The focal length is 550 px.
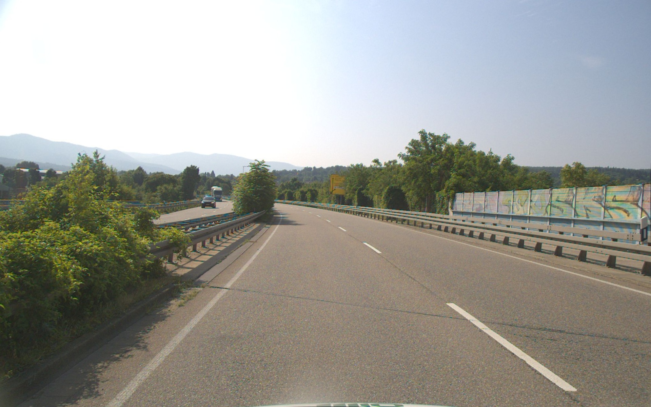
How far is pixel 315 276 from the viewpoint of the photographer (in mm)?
11180

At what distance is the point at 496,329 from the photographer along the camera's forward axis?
6.69 m

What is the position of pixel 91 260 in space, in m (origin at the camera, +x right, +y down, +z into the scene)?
(-2.78, 0.67, 6.34)

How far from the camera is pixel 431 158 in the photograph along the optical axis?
4329 centimetres

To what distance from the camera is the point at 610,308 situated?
26.1 ft

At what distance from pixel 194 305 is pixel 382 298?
2.91 metres

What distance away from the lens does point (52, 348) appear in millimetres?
4990

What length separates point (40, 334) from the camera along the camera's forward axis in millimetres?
5560

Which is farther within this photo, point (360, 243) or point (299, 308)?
point (360, 243)

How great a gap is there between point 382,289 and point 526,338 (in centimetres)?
368

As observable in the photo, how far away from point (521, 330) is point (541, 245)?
36.2 ft

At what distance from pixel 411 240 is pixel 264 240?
565 centimetres

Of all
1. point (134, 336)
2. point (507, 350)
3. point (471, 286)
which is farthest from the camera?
point (471, 286)

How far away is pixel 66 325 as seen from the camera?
5.71 m

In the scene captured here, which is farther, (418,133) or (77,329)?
(418,133)

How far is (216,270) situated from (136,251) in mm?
4218

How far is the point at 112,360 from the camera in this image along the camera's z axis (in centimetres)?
518

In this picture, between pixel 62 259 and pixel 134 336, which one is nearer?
pixel 62 259

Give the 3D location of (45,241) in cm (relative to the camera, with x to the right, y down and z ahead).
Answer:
(-316, 44, 608)

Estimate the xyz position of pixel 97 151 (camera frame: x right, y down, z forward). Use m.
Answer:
(-20.40, -4.03, 47.94)

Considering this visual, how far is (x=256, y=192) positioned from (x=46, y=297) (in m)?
31.7

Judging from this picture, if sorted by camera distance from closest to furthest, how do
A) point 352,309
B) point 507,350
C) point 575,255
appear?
1. point 507,350
2. point 352,309
3. point 575,255

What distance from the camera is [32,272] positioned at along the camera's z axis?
486 cm
